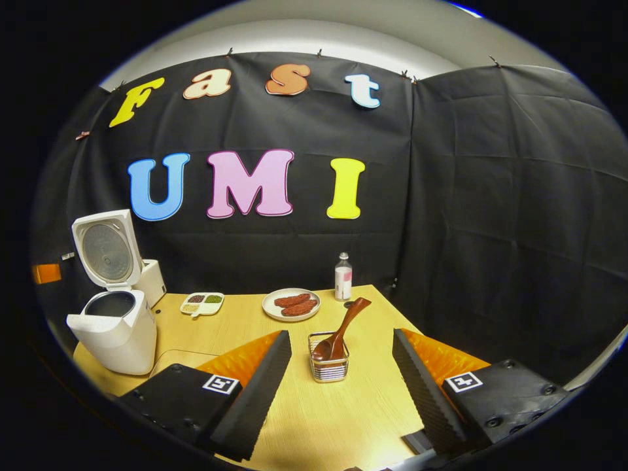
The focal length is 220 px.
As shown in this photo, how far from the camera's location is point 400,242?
106.3cm

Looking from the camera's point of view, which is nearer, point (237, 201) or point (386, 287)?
point (237, 201)

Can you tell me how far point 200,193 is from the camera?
29.76 inches

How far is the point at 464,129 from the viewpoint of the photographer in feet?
2.25

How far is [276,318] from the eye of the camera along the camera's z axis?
0.60m

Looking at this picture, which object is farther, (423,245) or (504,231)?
(423,245)

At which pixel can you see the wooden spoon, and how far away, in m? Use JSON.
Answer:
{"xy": [340, 330], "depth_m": 0.394}

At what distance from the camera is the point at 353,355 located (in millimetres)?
433

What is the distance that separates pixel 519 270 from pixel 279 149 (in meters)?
1.10

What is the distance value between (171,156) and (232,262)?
1.954 ft

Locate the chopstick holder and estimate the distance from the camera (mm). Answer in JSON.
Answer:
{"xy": [328, 366], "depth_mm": 328}

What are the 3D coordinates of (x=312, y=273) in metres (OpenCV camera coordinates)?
(-0.009, 0.192, 0.942)

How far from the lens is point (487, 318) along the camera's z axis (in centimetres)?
57.7

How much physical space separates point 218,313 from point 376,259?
0.79 m

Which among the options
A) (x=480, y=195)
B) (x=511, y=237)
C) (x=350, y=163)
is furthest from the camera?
(x=350, y=163)

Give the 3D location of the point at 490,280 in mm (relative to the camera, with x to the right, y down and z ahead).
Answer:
(687, 200, 600)

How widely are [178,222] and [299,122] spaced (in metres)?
0.71

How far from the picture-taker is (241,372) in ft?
0.27

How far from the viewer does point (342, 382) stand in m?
0.34
